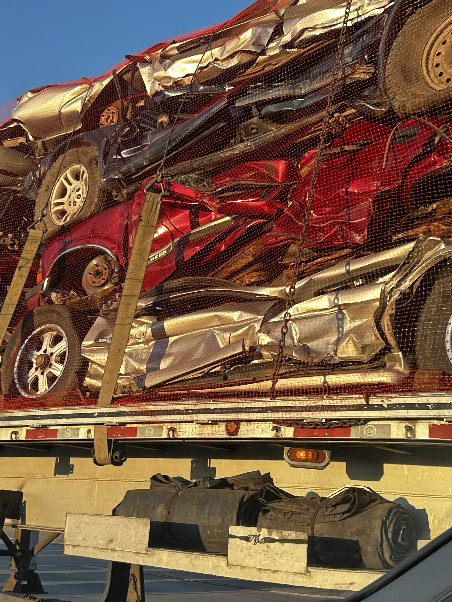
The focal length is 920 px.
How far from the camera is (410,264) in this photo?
4.39 metres

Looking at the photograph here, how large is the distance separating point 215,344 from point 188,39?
7.93 ft

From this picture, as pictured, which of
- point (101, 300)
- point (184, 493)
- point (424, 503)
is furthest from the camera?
point (101, 300)

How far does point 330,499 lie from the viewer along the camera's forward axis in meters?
4.48

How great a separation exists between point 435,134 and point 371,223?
54cm

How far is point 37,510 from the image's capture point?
6234 mm

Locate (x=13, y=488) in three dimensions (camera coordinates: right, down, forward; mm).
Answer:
(-1483, 1312, 6452)

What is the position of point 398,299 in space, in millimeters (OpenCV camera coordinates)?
(811, -7, 4360)

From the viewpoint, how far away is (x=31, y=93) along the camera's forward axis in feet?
24.6

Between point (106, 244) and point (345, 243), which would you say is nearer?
point (345, 243)

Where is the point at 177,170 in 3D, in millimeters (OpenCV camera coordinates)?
(-313, -836, 5878)

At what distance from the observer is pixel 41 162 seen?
276 inches

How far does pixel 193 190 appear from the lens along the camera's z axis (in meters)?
5.78

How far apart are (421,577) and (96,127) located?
511 centimetres

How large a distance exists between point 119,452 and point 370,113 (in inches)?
98.4

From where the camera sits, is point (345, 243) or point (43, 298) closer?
point (345, 243)

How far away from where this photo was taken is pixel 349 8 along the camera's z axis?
17.0 feet

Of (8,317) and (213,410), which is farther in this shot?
(8,317)

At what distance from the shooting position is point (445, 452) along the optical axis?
4.10 metres

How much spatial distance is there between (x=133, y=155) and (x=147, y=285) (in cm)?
105

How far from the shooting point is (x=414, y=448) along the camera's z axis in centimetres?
424

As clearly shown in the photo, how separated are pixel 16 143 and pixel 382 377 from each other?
4.26 meters

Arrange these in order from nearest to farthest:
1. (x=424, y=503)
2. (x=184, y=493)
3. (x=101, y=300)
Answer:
(x=424, y=503), (x=184, y=493), (x=101, y=300)
